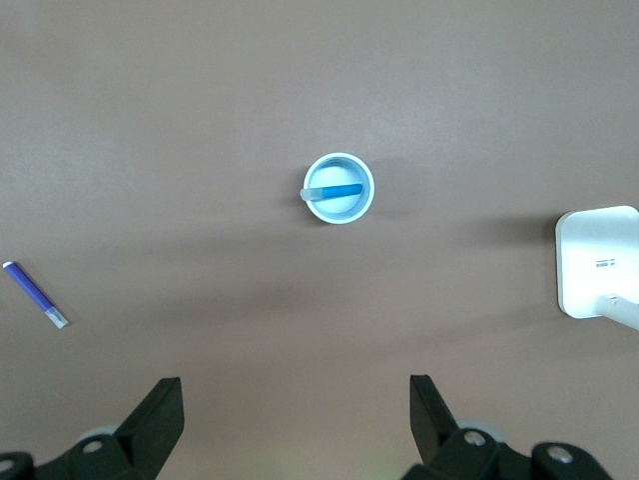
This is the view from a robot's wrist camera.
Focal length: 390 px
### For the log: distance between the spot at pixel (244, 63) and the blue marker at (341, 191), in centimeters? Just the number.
23.7

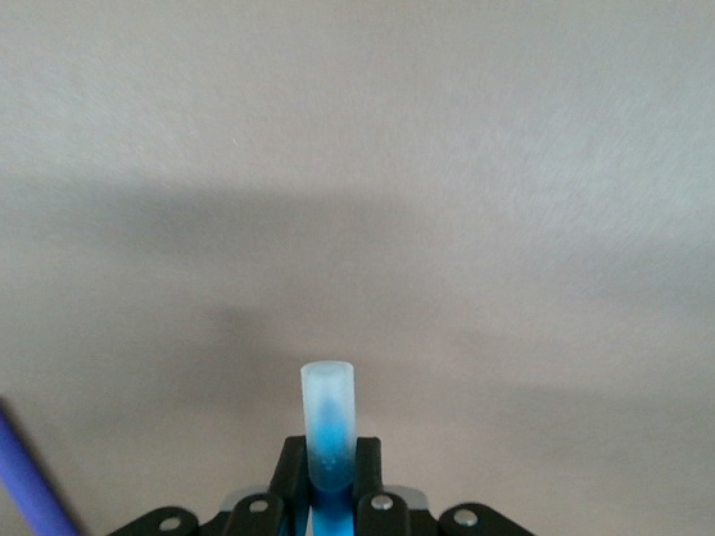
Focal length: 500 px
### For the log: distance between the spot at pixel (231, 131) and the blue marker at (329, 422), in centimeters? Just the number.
15.5

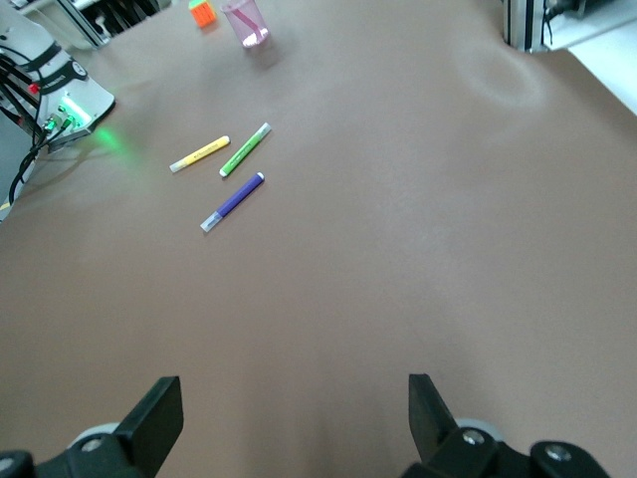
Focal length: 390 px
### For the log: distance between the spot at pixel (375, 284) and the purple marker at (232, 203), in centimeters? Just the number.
29.3

